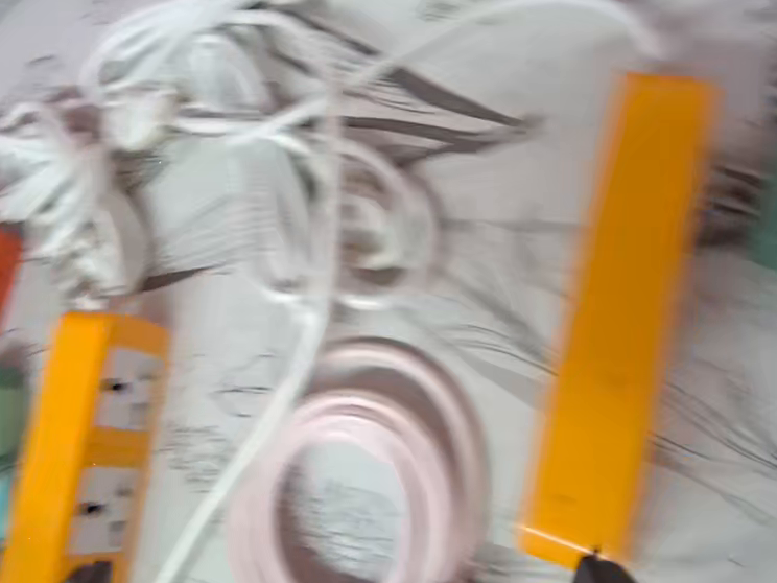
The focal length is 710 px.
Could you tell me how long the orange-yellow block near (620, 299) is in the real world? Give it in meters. Around 0.154 metres
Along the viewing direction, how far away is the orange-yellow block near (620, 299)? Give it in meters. Around 0.229 metres
